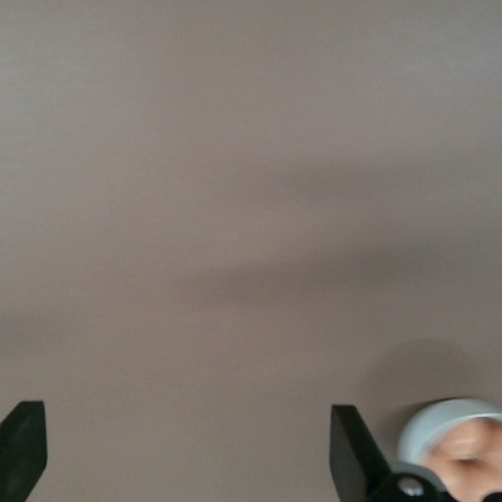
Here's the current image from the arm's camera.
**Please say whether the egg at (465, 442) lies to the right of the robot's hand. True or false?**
True

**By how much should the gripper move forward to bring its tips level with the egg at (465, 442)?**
25.0 cm

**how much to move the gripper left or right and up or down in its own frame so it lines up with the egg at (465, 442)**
22.9 cm to the right, then 15.4 cm down

